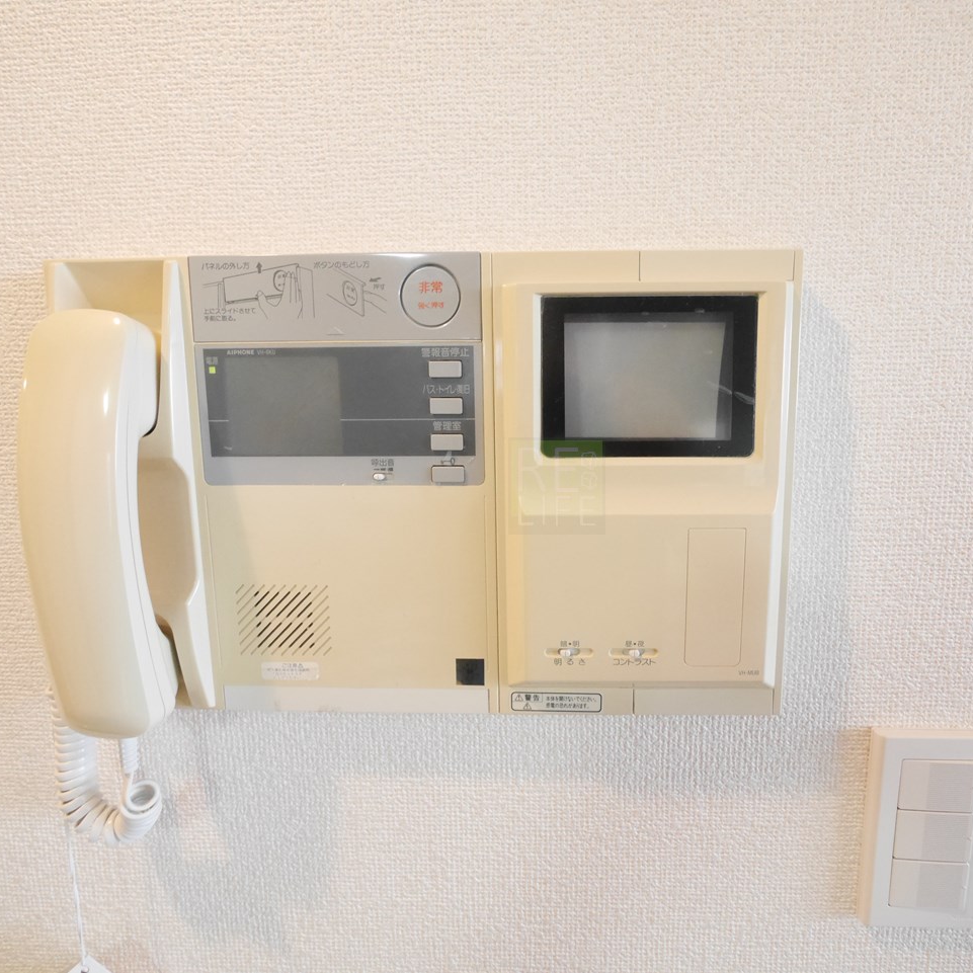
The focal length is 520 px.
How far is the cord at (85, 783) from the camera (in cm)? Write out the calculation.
Edge pixels: (52, 699), (140, 838)
Real span ≈ 8.5 cm
Apparent span = √((140 − 52)² + (838 − 699)²) = 165 px
Distance = focal length × real span / apparent span = 520 × 8.5 / 165 = 26.8 cm
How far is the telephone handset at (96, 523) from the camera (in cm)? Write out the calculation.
Edge pixels: (80, 309), (107, 738)
Real span ≈ 19.2 cm
Apparent span = √((107 − 80)² + (738 − 309)²) = 430 px
Distance = focal length × real span / apparent span = 520 × 19.2 / 430 = 23.2 cm
